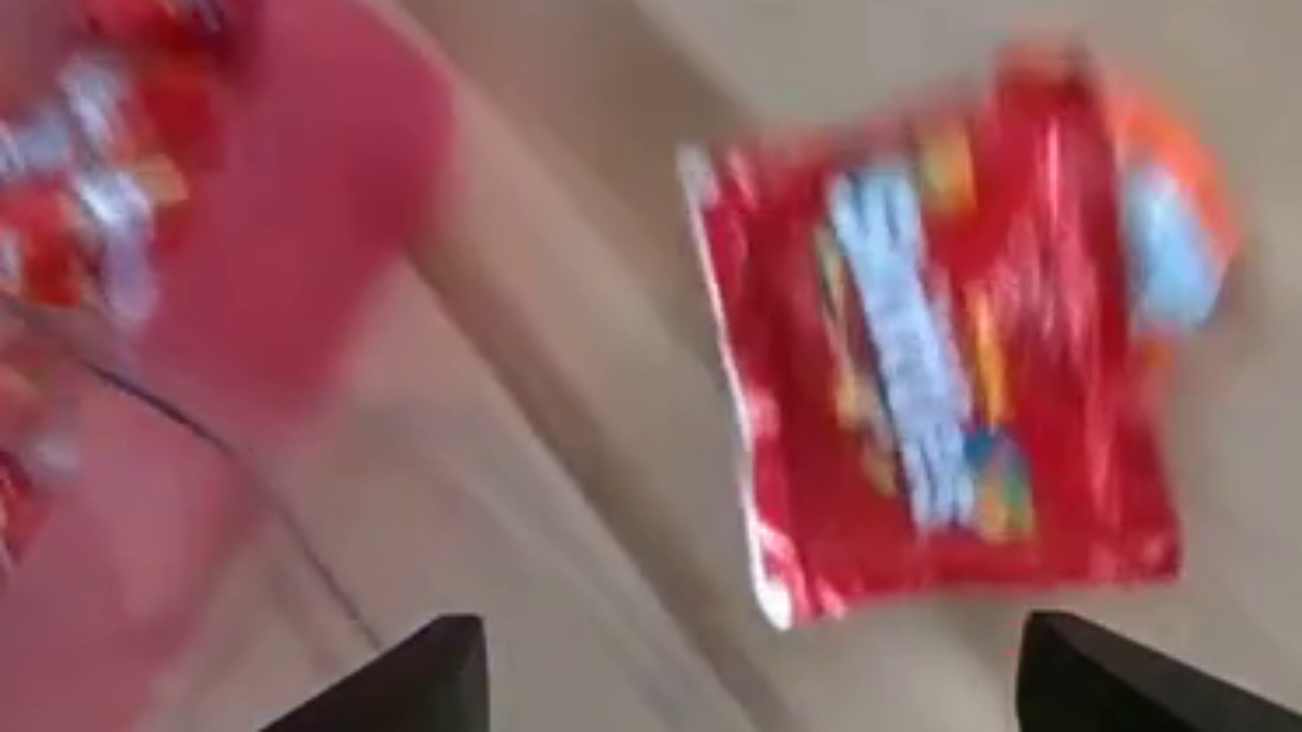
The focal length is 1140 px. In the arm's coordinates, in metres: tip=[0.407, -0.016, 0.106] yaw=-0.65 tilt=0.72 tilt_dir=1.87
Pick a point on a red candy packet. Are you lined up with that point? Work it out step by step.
Red candy packet: at (908, 236)
Going straight down, the gripper lands at: (1057, 598)
Error right in the image ~ -0.021 m
Error up in the image ~ 0.058 m
Image right, in the arm's axes = (cos(yaw), sin(yaw)) = (cos(-0.65), sin(-0.65)) = (0.796, -0.605)
Image up, in the arm's axes = (-sin(yaw), cos(yaw)) = (0.605, 0.796)
Move = error right * image right + error up * image up = -0.021 * (0.796, -0.605) + 0.058 * (0.605, 0.796) = (0.018, 0.059) m
Goal = tip + move = (0.407, -0.016) + (0.018, 0.059) = (0.425, 0.043) m
Length of the move = sqrt(0.018**2 + 0.059**2) = 0.062 m
Lined up (within 0.02 m)? 0.062 >= 0.02, so no
